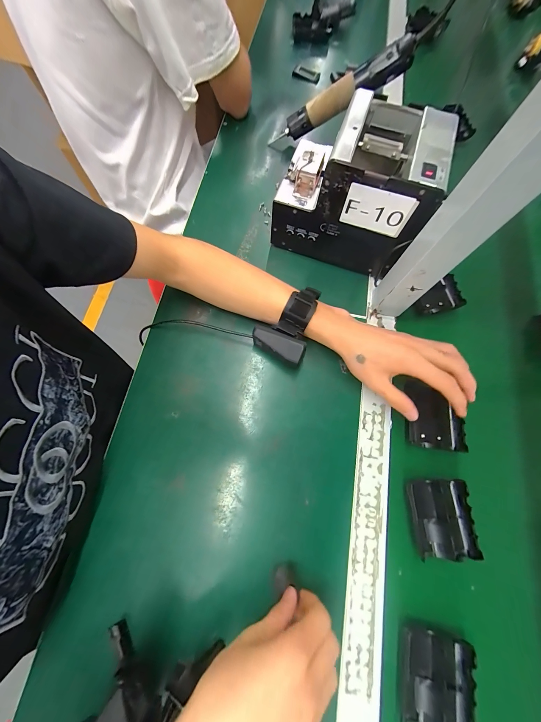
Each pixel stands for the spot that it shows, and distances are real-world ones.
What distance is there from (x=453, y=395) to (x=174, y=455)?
331mm

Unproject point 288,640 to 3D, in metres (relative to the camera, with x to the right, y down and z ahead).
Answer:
(0.015, 0.221, 0.205)

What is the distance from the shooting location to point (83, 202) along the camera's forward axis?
0.23 metres

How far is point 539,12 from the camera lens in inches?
26.41

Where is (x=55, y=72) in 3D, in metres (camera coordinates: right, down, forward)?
(-0.298, -0.399, 0.358)

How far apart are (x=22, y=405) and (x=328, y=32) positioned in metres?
0.91

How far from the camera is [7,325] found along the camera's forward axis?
0.19m

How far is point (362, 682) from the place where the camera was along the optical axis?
25.7cm

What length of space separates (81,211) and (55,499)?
25.0 cm

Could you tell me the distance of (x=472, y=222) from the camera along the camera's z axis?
0.22 meters

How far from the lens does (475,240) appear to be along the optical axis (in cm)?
23.3

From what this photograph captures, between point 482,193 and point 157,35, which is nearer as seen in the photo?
point 482,193

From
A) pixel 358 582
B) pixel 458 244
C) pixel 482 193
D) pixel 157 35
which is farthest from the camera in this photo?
pixel 157 35

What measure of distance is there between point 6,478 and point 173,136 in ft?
1.82

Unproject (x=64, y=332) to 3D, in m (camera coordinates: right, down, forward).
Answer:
(-0.202, -0.028, 0.254)

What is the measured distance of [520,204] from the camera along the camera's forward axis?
0.649 ft

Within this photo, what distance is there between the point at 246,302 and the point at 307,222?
13.5 cm

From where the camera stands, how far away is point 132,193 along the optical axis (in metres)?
0.49

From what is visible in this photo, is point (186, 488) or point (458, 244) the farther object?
point (186, 488)

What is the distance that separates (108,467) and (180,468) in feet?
0.26

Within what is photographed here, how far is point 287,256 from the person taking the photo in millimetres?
414

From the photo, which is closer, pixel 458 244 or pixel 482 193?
pixel 482 193

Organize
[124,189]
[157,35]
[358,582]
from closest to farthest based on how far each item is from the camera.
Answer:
[358,582] → [157,35] → [124,189]
